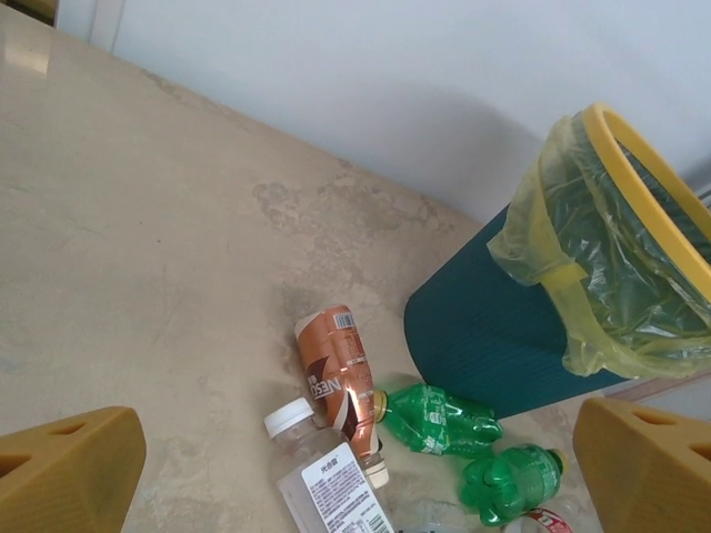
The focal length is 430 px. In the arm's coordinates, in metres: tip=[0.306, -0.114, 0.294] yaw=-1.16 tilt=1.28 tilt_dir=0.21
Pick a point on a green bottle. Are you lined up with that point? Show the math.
Green bottle: pixel (438, 422)
Going straight down, the gripper lands: below the picture
Error right in the picture ~ 0.262 m
Error up in the picture ~ 0.148 m
Picture right, in the arm's axes = (cos(yaw), sin(yaw)) = (cos(-1.16), sin(-1.16)) = (0.399, -0.917)
Picture up, in the arm's axes = (-sin(yaw), cos(yaw)) = (0.917, 0.399)
Move = error right * picture right + error up * picture up = 0.262 * (0.399, -0.917) + 0.148 * (0.917, 0.399) = (0.240, -0.181) m
Goal = tip + move = (0.306, -0.114) + (0.240, -0.181) = (0.546, -0.295) m
Length of the move = sqrt(0.240**2 + (-0.181)**2) = 0.301 m
Lined up (within 0.02 m)? 0.301 >= 0.02, so no
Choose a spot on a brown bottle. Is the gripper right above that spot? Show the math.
Brown bottle: pixel (339, 376)
Going straight down, the gripper lands: below the picture
Error right in the picture ~ 0.134 m
Error up in the picture ~ 0.153 m
Picture right, in the arm's axes = (cos(yaw), sin(yaw)) = (cos(-1.16), sin(-1.16)) = (0.399, -0.917)
Picture up, in the arm's axes = (-sin(yaw), cos(yaw)) = (0.917, 0.399)
Move = error right * picture right + error up * picture up = 0.134 * (0.399, -0.917) + 0.153 * (0.917, 0.399) = (0.194, -0.062) m
Goal = tip + move = (0.306, -0.114) + (0.194, -0.062) = (0.500, -0.176) m
Length of the move = sqrt(0.194**2 + (-0.062)**2) = 0.204 m
Lined up (within 0.02 m)? 0.204 >= 0.02, so no
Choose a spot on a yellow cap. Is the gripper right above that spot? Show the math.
Yellow cap: pixel (379, 394)
Going straight down, the gripper lands: below the picture
Error right in the picture ~ 0.194 m
Error up in the picture ~ 0.163 m
Picture right, in the arm's axes = (cos(yaw), sin(yaw)) = (cos(-1.16), sin(-1.16)) = (0.399, -0.917)
Picture up, in the arm's axes = (-sin(yaw), cos(yaw)) = (0.917, 0.399)
Move = error right * picture right + error up * picture up = 0.194 * (0.399, -0.917) + 0.163 * (0.917, 0.399) = (0.227, -0.113) m
Goal = tip + move = (0.306, -0.114) + (0.227, -0.113) = (0.533, -0.227) m
Length of the move = sqrt(0.227**2 + (-0.113)**2) = 0.254 m
Lined up (within 0.02 m)? 0.254 >= 0.02, so no
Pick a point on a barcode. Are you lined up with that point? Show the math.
Barcode: pixel (344, 321)
Going straight down, the gripper lands: below the picture
Error right in the picture ~ 0.128 m
Error up in the picture ~ 0.202 m
Picture right, in the arm's axes = (cos(yaw), sin(yaw)) = (cos(-1.16), sin(-1.16)) = (0.399, -0.917)
Picture up, in the arm's axes = (-sin(yaw), cos(yaw)) = (0.917, 0.399)
Move = error right * picture right + error up * picture up = 0.128 * (0.399, -0.917) + 0.202 * (0.917, 0.399) = (0.236, -0.037) m
Goal = tip + move = (0.306, -0.114) + (0.236, -0.037) = (0.542, -0.151) m
Length of the move = sqrt(0.236**2 + (-0.037)**2) = 0.239 m
Lined up (within 0.02 m)? 0.239 >= 0.02, so no
